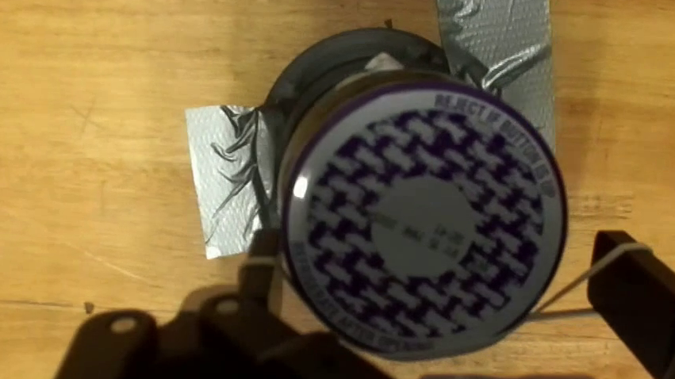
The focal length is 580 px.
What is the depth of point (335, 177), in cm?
12.8
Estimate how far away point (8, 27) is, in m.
0.258
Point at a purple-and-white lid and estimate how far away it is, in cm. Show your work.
Position in the image: (423, 210)
Opposite edges: (283, 229), (566, 211)
Span in pixels = sqrt((566 - 283)^2 + (229 - 211)^2) = 284 px
Physical span ≈ 6.3 cm
Distance from the camera = focal length * physical span / span in pixels = 580 * 6.3 / 284 = 12.9 cm
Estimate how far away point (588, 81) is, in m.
0.264
